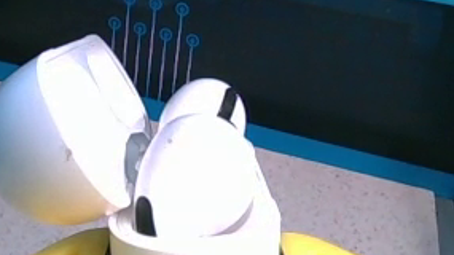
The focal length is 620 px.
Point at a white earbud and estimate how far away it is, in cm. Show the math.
Pixel: (195, 190)
Endpoints: (195, 115), (195, 236)
Span in the image = 236 - 115 = 121 px
True span: about 1.5 cm
Distance from the camera = focal length * true span / span in the image = 620 * 1.5 / 121 = 7.7 cm
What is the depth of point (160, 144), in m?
0.08
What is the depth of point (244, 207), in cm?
7.6
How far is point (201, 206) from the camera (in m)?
0.07
